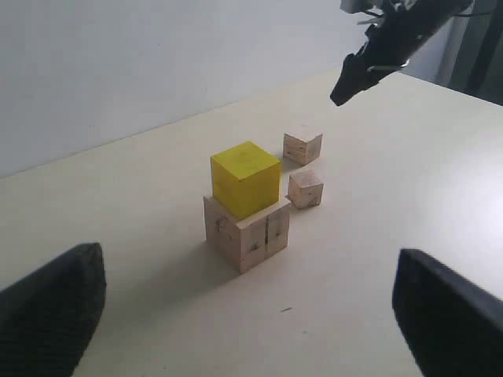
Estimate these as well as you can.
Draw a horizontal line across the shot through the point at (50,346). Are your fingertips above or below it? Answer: Above.
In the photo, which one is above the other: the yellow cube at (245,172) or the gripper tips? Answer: The yellow cube at (245,172).
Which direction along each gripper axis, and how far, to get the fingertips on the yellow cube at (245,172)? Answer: 0.6 centimetres left, 7.9 centimetres down and 29.9 centimetres forward.
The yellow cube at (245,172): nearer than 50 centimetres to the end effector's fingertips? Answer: Yep.
